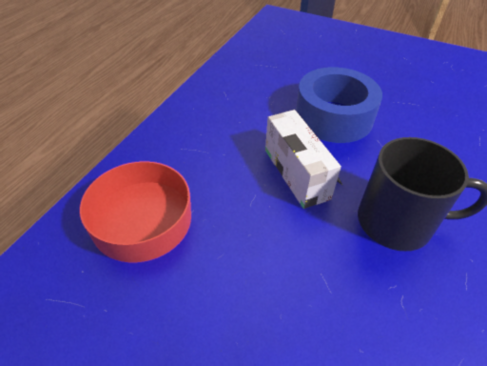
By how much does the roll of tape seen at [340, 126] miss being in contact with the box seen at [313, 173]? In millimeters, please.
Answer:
35 mm
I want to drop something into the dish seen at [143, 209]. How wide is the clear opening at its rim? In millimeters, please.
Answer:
110 mm
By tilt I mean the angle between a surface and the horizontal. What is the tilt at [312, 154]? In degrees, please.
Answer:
0 degrees
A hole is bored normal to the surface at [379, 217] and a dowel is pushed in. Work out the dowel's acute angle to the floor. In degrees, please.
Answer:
0 degrees
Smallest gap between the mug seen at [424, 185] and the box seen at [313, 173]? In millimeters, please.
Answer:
32 mm
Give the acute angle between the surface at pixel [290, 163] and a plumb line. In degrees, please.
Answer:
0 degrees
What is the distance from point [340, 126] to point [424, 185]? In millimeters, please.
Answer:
131 mm
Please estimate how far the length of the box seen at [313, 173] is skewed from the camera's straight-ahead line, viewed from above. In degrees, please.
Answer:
23 degrees
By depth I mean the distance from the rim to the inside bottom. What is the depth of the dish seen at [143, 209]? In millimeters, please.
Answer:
33 mm
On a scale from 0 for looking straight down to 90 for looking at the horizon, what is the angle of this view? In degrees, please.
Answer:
42 degrees
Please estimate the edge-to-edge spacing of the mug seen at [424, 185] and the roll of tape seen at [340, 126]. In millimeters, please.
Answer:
93 mm
